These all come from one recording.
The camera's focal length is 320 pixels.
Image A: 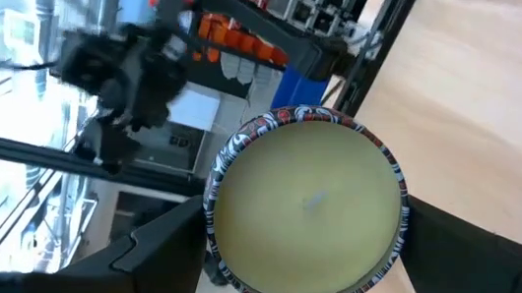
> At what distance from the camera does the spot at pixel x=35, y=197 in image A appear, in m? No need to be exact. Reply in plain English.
It's about 3.6 m away.
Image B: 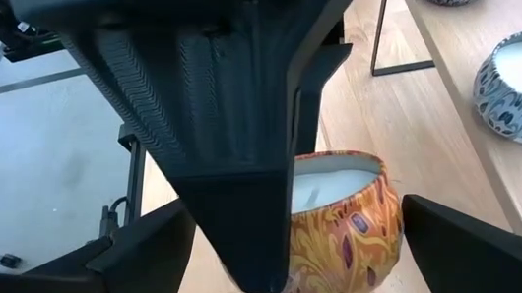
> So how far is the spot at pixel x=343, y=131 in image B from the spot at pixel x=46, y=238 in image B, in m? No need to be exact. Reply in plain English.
Around 1.5 m, point to point.
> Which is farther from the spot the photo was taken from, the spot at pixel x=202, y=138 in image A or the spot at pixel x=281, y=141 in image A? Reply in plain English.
The spot at pixel x=202, y=138 in image A.
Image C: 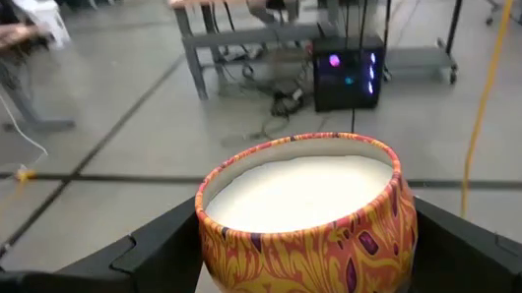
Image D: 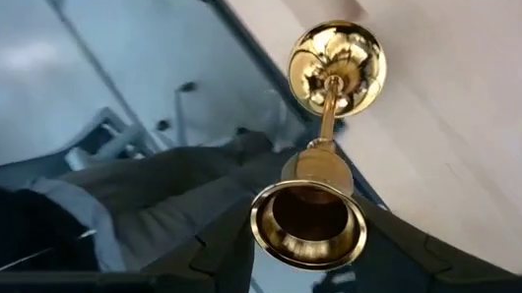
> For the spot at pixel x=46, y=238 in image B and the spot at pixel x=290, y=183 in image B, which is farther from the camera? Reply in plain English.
It would be the spot at pixel x=46, y=238 in image B.
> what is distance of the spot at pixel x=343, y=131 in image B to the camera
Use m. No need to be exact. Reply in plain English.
It's 0.4 m away.
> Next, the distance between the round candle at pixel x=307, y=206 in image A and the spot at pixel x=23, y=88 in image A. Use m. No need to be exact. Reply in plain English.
Around 4.5 m, point to point.
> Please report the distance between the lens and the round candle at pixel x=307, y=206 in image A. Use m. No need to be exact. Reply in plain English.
About 0.1 m from the camera.
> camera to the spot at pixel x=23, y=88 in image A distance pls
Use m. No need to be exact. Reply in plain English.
Approximately 3.6 m.
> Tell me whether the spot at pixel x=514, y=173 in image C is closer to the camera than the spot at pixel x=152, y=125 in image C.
Yes.
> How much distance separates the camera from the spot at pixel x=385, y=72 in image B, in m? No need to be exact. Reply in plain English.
It's 0.4 m away.
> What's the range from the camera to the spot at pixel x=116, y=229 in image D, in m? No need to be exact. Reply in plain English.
0.7 m, roughly.
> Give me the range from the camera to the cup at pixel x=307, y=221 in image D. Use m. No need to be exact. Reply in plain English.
Estimated at 0.1 m.
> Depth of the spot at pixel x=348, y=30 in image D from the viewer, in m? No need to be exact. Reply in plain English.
Depth: 0.2 m.
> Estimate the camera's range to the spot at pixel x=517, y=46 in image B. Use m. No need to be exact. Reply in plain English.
Roughly 0.2 m.
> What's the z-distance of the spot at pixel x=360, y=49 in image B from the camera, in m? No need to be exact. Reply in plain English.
The spot at pixel x=360, y=49 in image B sits about 0.4 m away.
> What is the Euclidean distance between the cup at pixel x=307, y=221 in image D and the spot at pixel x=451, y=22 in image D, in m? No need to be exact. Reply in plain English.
approx 0.2 m
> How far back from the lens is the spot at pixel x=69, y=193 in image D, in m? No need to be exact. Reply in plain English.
Approximately 0.7 m.
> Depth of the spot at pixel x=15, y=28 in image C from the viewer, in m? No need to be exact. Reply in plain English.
About 2.4 m from the camera.
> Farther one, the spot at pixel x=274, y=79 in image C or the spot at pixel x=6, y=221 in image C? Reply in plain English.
The spot at pixel x=274, y=79 in image C, I'd say.
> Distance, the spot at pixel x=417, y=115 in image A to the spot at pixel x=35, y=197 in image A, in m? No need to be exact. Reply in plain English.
They're about 4.2 m apart.
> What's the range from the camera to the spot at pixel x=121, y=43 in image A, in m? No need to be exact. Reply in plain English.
0.4 m, roughly.
